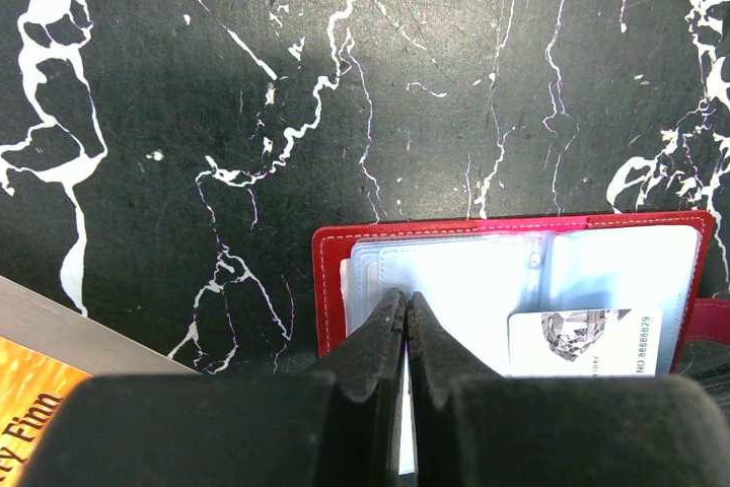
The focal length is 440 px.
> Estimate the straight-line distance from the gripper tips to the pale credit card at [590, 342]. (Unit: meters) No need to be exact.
Around 0.07 meters, I'd say.
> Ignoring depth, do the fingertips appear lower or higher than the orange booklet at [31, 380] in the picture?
The fingertips are higher in the picture.
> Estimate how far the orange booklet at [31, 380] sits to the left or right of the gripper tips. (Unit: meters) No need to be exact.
0.11 meters to the left, roughly.
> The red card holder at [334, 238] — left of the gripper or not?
Yes
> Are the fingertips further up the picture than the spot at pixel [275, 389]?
Yes.
